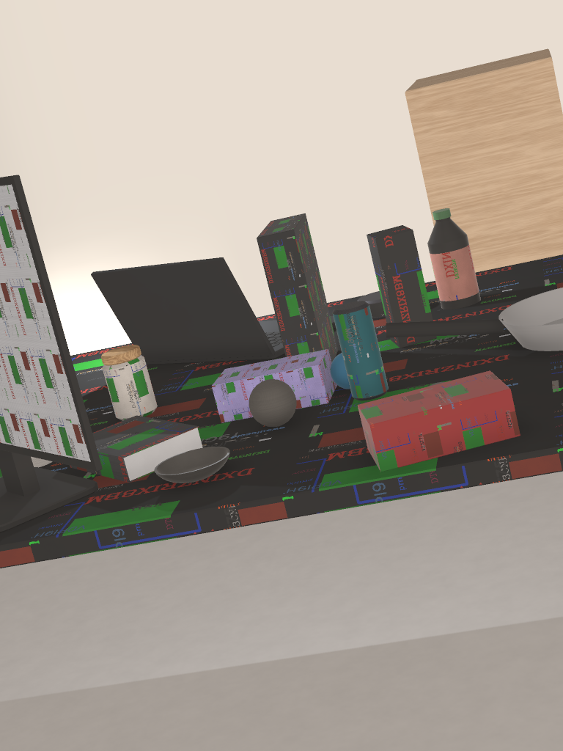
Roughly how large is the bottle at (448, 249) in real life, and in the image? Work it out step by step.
True size ≈ 17.2 cm
Opposite edges: (440, 209), (461, 307)
Size in pixels = √((461 − 440)² + (307 − 209)²) = 100 px
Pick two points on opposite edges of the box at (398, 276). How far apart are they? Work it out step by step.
True size ≈ 7.6 cm
Opposite edges: (377, 281), (422, 272)
Size in pixels = √((422 − 377)² + (281 − 272)²) = 46 px
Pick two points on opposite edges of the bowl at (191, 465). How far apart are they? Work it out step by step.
True size ≈ 9.9 cm
Opposite edges: (160, 476), (229, 453)
Size in pixels = √((229 − 160)² + (476 − 453)²) = 73 px
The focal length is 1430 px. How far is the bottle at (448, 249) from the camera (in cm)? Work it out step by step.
Depth = focal length × true size ÷ size in pixels = 1430 × 17.2 ÷ 100 = 246.0 cm
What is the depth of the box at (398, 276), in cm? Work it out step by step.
Depth = focal length × true size ÷ size in pixels = 1430 × 7.6 ÷ 46 = 236.3 cm
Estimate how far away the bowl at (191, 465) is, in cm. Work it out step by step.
Depth = focal length × true size ÷ size in pixels = 1430 × 9.9 ÷ 73 = 193.9 cm
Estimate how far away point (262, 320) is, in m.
2.78
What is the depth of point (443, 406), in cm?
168.0
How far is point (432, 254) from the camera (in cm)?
245.2
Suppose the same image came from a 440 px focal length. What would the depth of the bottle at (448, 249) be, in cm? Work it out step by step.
Depth = focal length × true size ÷ size in pixels = 440 × 17.2 ÷ 100 = 75.7 cm
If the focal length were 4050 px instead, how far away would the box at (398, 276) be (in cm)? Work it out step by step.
Depth = focal length × true size ÷ size in pixels = 4050 × 7.6 ÷ 46 = 669.1 cm
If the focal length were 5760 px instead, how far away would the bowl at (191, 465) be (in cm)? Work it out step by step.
Depth = focal length × true size ÷ size in pixels = 5760 × 9.9 ÷ 73 = 781.2 cm
